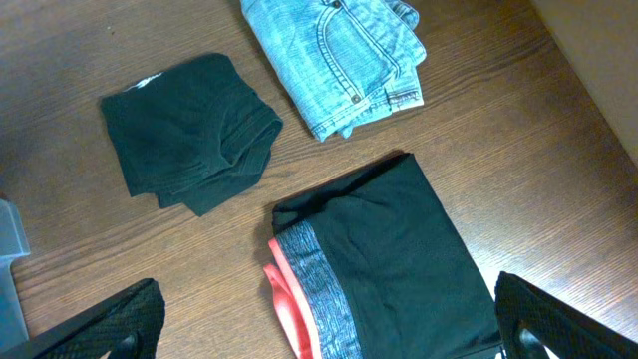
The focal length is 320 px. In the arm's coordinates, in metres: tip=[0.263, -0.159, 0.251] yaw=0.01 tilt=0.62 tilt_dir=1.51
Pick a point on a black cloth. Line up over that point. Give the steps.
Black cloth: at (393, 247)
Spot straight below the gripper: (304, 259)
Gap right in the image ≈ 0.091 m
Gap up in the image ≈ 0.011 m
Image right, in the arm's axes = (cos(yaw), sin(yaw)) = (cos(0.01), sin(0.01)) = (1.000, 0.010)
Image up, in the arm's axes = (-sin(yaw), cos(yaw)) = (-0.010, 1.000)
Move = gap right × image right + gap up × image up = 0.091 × (1.000, 0.010) + 0.011 × (-0.010, 1.000) = (0.091, 0.012) m
Target = tip + move = (0.263, -0.159) + (0.091, 0.012) = (0.354, -0.147) m
Distance to move = √(0.091² + 0.012²) = 0.092 m
Lined up already (within 0.02 m)? 0.092 ≥ 0.02, so no
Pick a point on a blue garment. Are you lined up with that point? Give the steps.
Blue garment: at (344, 49)
Spot straight below the gripper: (304, 259)
Gap right in the image ≈ 0.039 m
Gap up in the image ≈ 0.222 m
Image right, in the arm's axes = (cos(yaw), sin(yaw)) = (cos(0.01), sin(0.01)) = (1.000, 0.010)
Image up, in the arm's axes = (-sin(yaw), cos(yaw)) = (-0.010, 1.000)
Move = gap right × image right + gap up × image up = 0.039 × (1.000, 0.010) + 0.222 × (-0.010, 1.000) = (0.037, 0.222) m
Target = tip + move = (0.263, -0.159) + (0.037, 0.222) = (0.300, 0.063) m
Distance to move = √(0.037² + 0.222²) = 0.225 m
Lined up (within 0.02 m)? 0.225 ≥ 0.02, so no
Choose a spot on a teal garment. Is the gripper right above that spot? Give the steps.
Teal garment: at (193, 126)
Spot straight below the gripper: (304, 259)
Gap right in the image ≈ -0.118 m
Gap up in the image ≈ 0.133 m
Image right, in the arm's axes = (cos(yaw), sin(yaw)) = (cos(0.01), sin(0.01)) = (1.000, 0.010)
Image up, in the arm's axes = (-sin(yaw), cos(yaw)) = (-0.010, 1.000)
Move = gap right × image right + gap up × image up = -0.118 × (1.000, 0.010) + 0.133 × (-0.010, 1.000) = (-0.119, 0.132) m
Target = tip + move = (0.263, -0.159) + (-0.119, 0.132) = (0.144, -0.027) m
Distance to move = √((-0.119)² + 0.132²) = 0.178 m
Lined up (within 0.02 m)? 0.178 ≥ 0.02, so no
